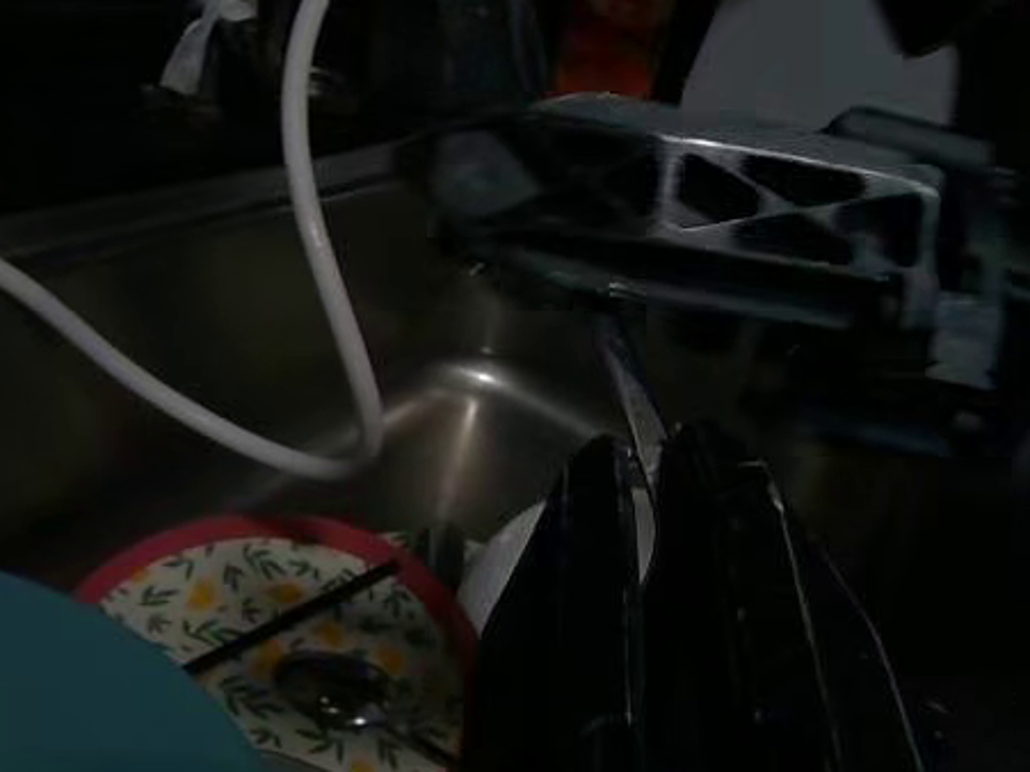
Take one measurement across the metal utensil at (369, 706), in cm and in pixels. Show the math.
True span ≈ 3.0 cm
Opposite edges: (361, 730), (382, 672)
Span in the image = √((382 − 361)² + (730 − 672)²) = 62 px
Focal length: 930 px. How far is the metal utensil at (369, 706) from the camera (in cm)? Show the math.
Depth = focal length × true span ÷ span in the image = 930 × 3.0 ÷ 62 = 45.0 cm
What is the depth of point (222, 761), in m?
0.18
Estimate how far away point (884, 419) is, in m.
0.16
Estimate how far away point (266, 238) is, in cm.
52.8
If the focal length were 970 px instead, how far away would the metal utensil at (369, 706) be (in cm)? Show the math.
Depth = focal length × true span ÷ span in the image = 970 × 3.0 ÷ 62 = 46.9 cm
